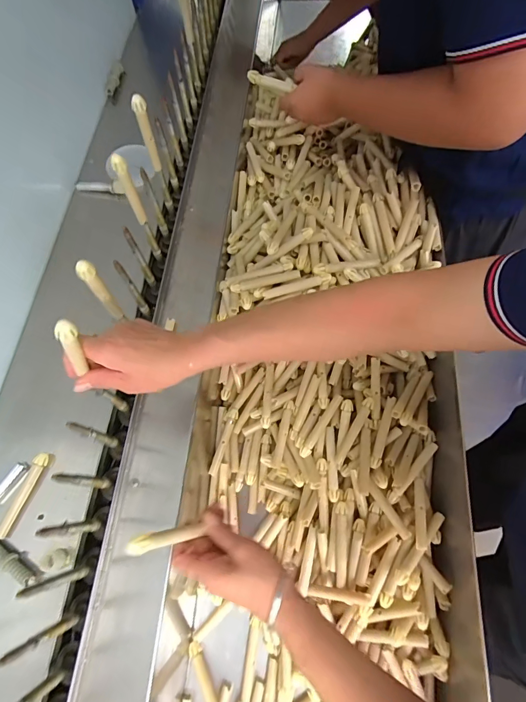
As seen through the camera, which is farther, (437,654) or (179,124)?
(179,124)

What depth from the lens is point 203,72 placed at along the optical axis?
78.2cm

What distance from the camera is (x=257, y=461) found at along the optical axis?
0.64m

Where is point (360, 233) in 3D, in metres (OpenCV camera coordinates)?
(0.164, -0.199, 0.641)

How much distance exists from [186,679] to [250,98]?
1115mm

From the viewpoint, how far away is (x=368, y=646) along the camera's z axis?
0.52 m

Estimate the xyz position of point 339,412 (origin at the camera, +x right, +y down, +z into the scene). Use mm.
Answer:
(121, 98, 602)

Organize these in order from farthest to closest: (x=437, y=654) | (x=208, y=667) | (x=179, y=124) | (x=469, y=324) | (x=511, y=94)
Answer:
(x=179, y=124)
(x=208, y=667)
(x=437, y=654)
(x=511, y=94)
(x=469, y=324)

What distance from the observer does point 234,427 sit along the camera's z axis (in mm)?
646

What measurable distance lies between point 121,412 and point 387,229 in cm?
51.2

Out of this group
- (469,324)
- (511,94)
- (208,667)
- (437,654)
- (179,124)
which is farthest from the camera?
(179,124)

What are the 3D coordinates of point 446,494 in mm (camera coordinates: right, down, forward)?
(271, 212, 558)

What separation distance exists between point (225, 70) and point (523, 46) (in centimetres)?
88.2

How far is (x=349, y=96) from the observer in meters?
0.54

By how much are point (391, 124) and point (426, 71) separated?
0.225ft

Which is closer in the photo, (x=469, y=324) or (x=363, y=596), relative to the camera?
(x=469, y=324)

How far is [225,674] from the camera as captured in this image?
55.3 cm

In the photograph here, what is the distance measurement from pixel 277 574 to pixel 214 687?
0.31m

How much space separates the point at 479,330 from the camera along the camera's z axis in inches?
12.04

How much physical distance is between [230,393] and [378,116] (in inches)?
18.50

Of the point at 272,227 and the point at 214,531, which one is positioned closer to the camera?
the point at 214,531

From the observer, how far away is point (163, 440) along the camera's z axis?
0.66 m

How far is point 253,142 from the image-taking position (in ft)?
2.63
